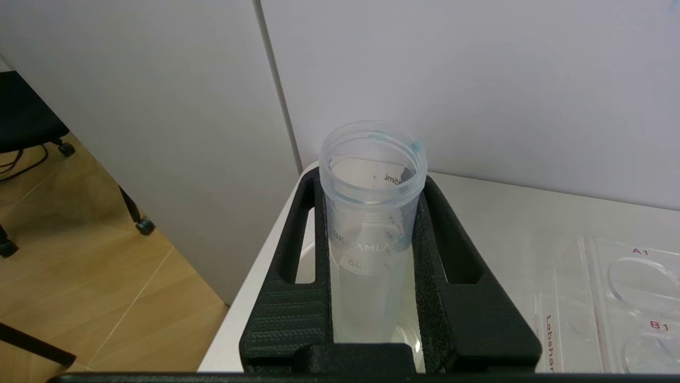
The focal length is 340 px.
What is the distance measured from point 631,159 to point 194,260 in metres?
0.91

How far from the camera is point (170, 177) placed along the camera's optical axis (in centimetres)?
55.7

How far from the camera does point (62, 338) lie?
45.23 inches

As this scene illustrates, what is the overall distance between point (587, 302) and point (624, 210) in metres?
0.10

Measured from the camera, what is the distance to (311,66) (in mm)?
268

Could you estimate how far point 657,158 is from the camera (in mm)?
228

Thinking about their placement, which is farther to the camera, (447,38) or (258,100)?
(258,100)

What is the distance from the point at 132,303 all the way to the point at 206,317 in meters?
0.30

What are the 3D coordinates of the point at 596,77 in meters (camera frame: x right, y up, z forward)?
(0.156, 0.067, 0.204)

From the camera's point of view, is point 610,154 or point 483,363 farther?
point 610,154

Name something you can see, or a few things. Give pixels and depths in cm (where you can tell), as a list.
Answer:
- wooden floor [80, 298]: 124.2 cm
- empty clear test tube [372, 223]

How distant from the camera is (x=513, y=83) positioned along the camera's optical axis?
22.3 centimetres

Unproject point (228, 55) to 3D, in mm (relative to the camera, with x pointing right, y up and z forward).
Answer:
(-93, 115, 294)

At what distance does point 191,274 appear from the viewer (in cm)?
123.7

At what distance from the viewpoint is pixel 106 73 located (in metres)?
0.40

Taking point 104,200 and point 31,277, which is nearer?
point 31,277

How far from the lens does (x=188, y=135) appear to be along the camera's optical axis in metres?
0.43

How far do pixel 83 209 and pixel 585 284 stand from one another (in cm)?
187.5
